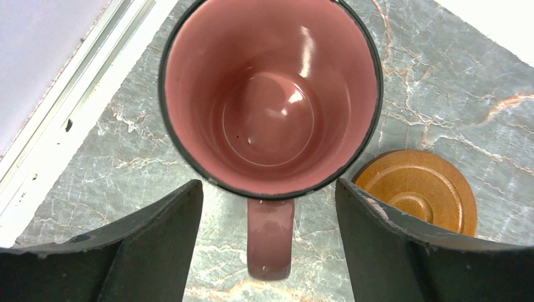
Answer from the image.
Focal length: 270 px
[request] Is the orange-brown ringed wooden coaster at <410, 178> to the gripper's left or to its right?
[reply] right
[request] Advance the TCP 1.9 centimeters along its approach direction: would it remain short of the orange-brown ringed wooden coaster at <410, 178>?
[reply] Yes.
